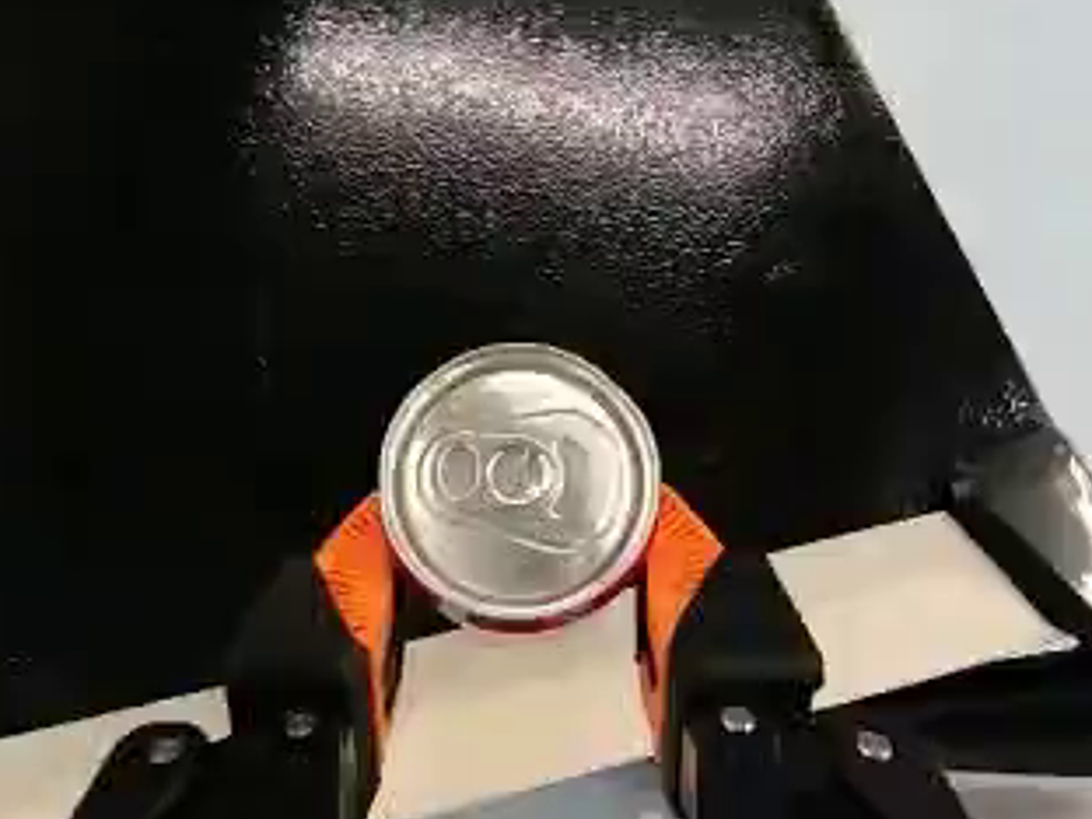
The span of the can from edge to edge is 5.8 cm.
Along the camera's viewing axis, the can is 17.1 cm out.
